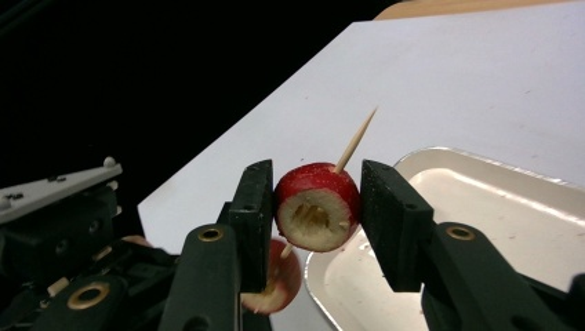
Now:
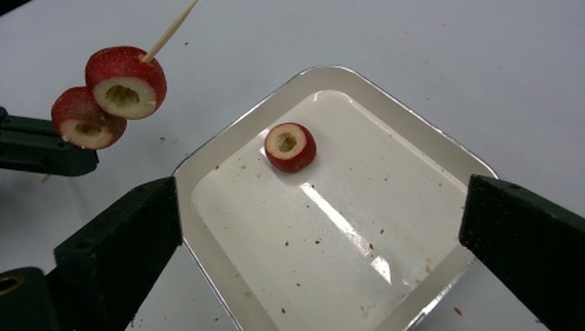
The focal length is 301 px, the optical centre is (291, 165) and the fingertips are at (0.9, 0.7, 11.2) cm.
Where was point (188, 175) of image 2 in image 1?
[319, 262]
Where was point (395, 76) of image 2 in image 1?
[492, 144]
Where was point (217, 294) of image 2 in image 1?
out of view
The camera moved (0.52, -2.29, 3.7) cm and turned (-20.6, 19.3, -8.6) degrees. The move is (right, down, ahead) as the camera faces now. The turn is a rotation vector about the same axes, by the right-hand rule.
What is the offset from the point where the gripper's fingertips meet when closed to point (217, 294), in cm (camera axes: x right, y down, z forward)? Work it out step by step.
Same point in image 1: out of view, so can't triangulate
Depth by eye ≈ 15.2 cm
Right of the camera = (x − centre x) × depth / focal length = (217 − 291) × 15.2 / 301 = -3.7 cm
Down from the camera = (y − centre y) × depth / focal length = (294 − 165) × 15.2 / 301 = 6.5 cm
From the fingertips = (right, down, depth) − fingertips = (-3.7, 6.5, 15.2) − (0.9, 0.7, 11.2) = (-4.6, 5.8, 4.0) cm
Would closing now pinch that exact spot? no
